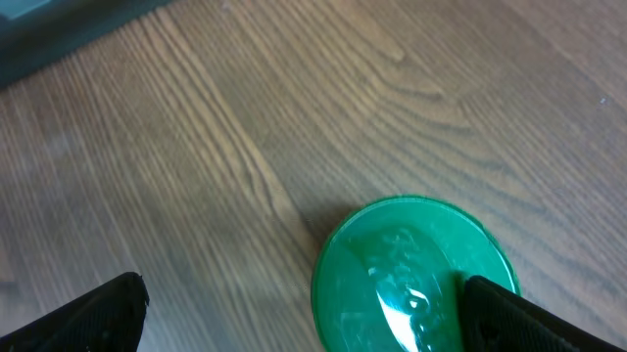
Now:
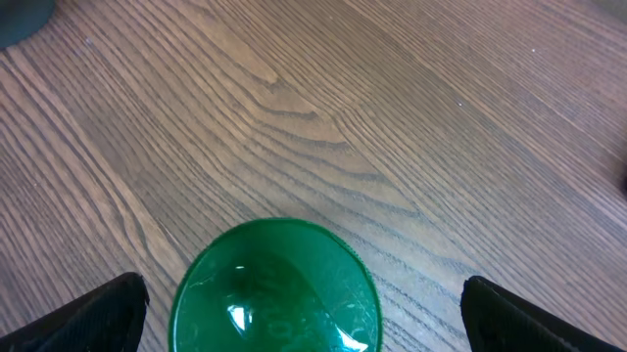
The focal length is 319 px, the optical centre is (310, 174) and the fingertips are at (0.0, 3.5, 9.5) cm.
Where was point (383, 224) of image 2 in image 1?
[505, 216]
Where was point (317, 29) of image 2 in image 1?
[448, 9]
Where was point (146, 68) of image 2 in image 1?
[276, 36]
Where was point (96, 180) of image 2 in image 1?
[228, 137]
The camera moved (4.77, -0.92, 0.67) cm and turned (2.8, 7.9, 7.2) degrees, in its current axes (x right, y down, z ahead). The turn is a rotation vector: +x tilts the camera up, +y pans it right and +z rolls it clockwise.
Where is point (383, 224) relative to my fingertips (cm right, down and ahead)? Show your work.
Same point in image 1: (505, 216)
Lens distortion: small
Without the rotation = (505, 216) rotated by (-2.8, -7.9, -7.2) degrees = (454, 208)
Disparity in x = 454 - 383 = 71 px
Pixels from centre = 454 - 310 = 144 px
Depth = (focal length * move right - pixels from centre * move ahead) / disparity = (319 * 4.77 - 144 * 0.67) / 71 = (1521.63 - 96.48) / 71 = 1425.15 / 71 = 20.1 cm
Right of the camera = (x - centre x) * depth / focal length = (383 - 310) * 20.1 / 319 = 4.6 cm
Down from the camera = (y - centre y) * depth / focal length = (224 - 174) * 20.1 / 319 = 3.2 cm
Offset = (right, down, depth) - fingertips = (4.6, 3.2, 20.1) - (0.0, 3.5, 9.5) = (4.6, -0.3, 10.6) cm
Between the fingers? no
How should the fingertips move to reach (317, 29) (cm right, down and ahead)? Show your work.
Same point in image 1: (448, 9)
Lens distortion: small
Without the rotation = (448, 9) rotated by (-2.8, -7.9, -7.2) degrees = (377, 23)
Disparity in x = 377 - 317 = 60 px
Pixels from centre = 377 - 310 = 67 px
Depth = (focal length * move right - pixels from centre * move ahead) / disparity = (319 * 4.77 - 67 * 0.67) / 60 = (1521.63 - 44.89) / 60 = 1476.74 / 60 = 24.6 cm
Right of the camera = (x - centre x) * depth / focal length = (317 - 310) * 24.6 / 319 = 0.5 cm
Down from the camera = (y - centre y) * depth / focal length = (29 - 174) * 24.6 / 319 = -11.2 cm
Offset = (right, down, depth) - fingertips = (0.5, -11.2, 24.6) - (0.0, 3.5, 9.5) = (0.5, -14.7, 15.1) cm
Between the fingers? no
